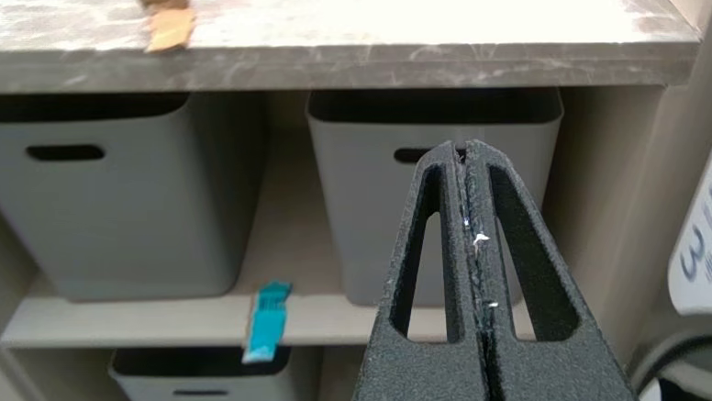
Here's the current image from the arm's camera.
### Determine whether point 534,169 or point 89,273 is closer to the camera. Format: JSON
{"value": "point 534,169"}

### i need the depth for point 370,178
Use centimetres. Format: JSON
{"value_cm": 62.0}

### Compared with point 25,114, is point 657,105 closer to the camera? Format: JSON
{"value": true}

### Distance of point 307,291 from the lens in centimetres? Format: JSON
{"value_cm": 81.2}

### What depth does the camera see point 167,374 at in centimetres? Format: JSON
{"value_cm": 89.8}

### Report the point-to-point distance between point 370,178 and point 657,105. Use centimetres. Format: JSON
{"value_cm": 28.6}

